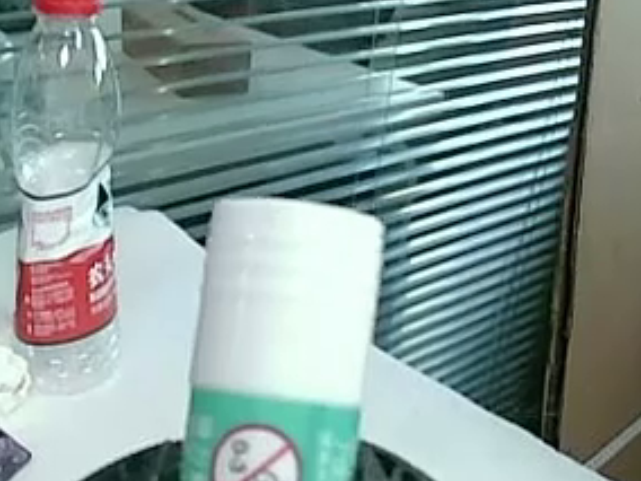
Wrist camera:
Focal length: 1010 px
Q: Find the glue stick. Give the pixel, then the depth in mm.
A: x=269, y=333, 126 mm
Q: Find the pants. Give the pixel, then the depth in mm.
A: No pants in view, so I can't say.
